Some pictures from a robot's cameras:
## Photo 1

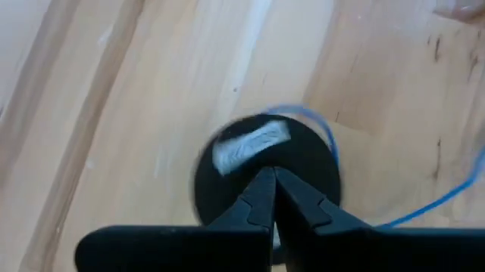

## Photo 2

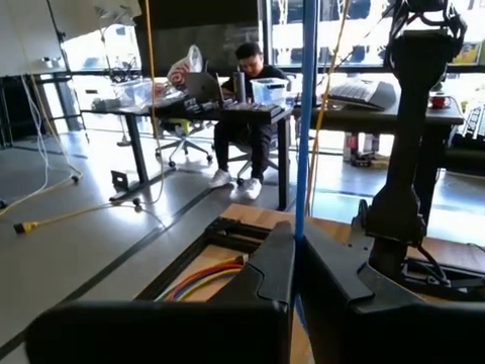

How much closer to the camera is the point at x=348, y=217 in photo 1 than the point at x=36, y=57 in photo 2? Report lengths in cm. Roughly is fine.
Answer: 341
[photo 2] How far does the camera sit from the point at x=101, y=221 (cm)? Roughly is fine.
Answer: 231
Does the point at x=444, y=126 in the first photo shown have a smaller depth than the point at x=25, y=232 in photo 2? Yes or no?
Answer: yes
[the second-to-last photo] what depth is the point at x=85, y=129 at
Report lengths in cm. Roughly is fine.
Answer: 14
